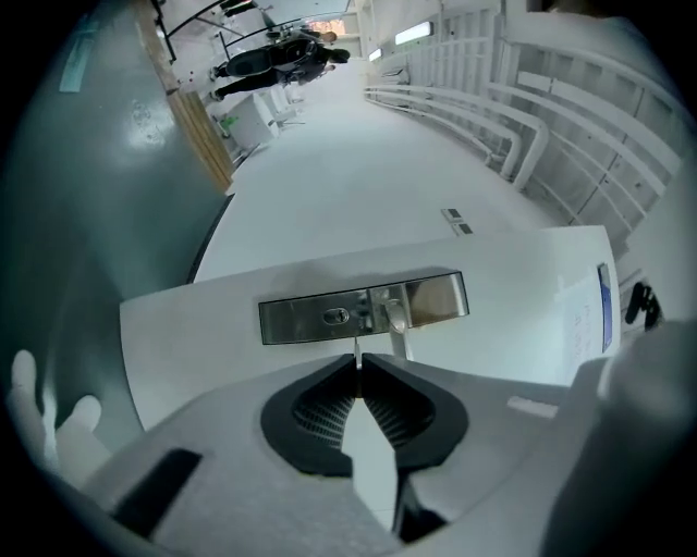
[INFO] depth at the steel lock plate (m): 0.22
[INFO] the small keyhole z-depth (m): 0.22
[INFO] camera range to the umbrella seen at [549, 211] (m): Not visible.
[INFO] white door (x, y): [218, 337]
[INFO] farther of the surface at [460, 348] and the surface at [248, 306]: surface at [248, 306]
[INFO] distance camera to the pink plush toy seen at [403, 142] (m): Not found.
